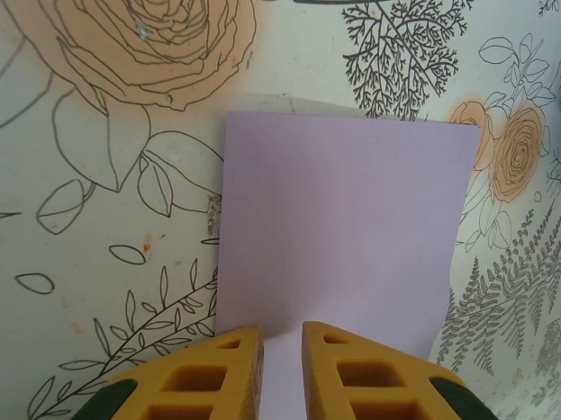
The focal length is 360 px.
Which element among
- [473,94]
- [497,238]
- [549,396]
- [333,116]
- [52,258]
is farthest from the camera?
[549,396]

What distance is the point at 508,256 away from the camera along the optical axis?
16.8cm

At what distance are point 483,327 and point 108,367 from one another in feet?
0.560

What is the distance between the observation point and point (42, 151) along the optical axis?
0.186 feet

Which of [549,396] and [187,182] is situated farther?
[549,396]

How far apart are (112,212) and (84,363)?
0.104 ft

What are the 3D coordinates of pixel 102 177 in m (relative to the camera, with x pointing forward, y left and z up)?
(0.062, 0.032, 0.006)

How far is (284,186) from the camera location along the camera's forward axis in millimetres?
83

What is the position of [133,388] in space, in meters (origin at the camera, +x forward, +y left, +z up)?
(0.061, 0.026, -0.031)

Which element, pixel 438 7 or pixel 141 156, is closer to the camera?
pixel 141 156

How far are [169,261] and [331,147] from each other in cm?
4.7

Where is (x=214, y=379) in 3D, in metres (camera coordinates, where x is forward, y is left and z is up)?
(0.072, 0.013, -0.035)

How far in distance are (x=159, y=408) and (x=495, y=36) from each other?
13.9 centimetres

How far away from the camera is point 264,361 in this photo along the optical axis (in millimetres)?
96

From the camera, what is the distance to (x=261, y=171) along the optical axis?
0.079 metres

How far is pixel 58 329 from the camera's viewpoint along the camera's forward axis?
0.214ft

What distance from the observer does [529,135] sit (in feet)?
0.479

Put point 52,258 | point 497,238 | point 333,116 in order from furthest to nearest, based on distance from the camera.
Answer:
point 497,238 > point 333,116 > point 52,258

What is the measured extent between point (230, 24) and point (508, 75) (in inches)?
4.24

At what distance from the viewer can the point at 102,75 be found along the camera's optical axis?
5.8cm

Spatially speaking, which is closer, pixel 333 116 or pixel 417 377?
pixel 417 377

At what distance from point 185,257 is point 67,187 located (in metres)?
0.027

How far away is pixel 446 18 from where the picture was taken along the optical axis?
0.100 metres
